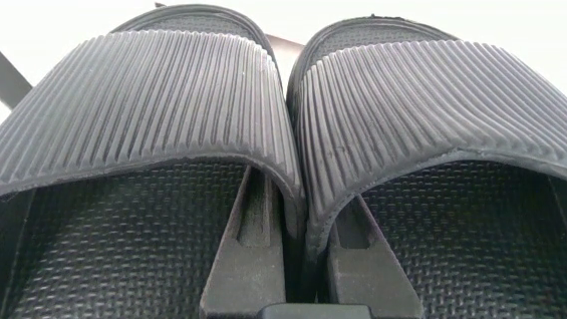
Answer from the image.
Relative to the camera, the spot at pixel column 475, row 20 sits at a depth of 42.6 centimetres.
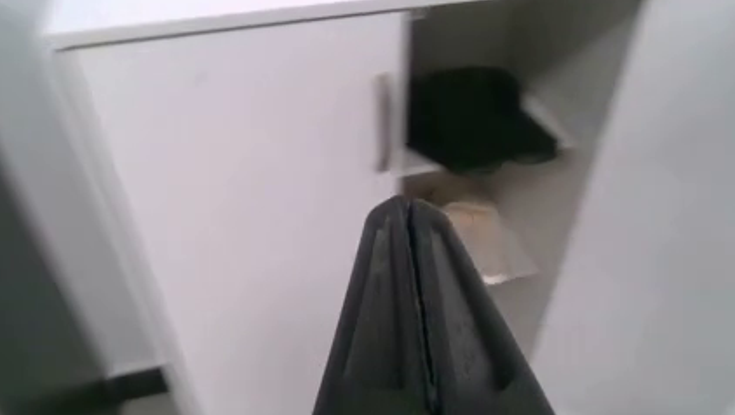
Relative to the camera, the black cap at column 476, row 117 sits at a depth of 65.9 centimetres.
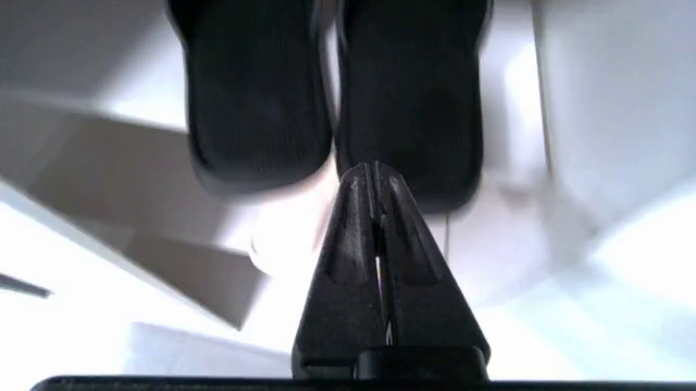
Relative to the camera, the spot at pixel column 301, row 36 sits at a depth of 24.9 centimetres.
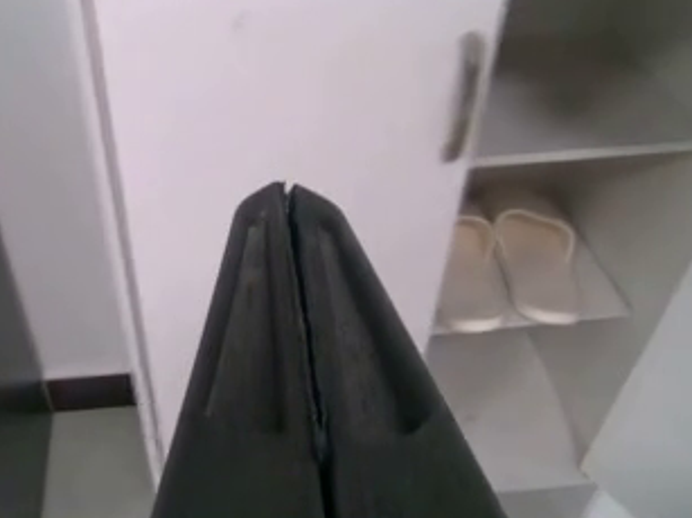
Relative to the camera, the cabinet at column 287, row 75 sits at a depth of 43.7 centimetres.
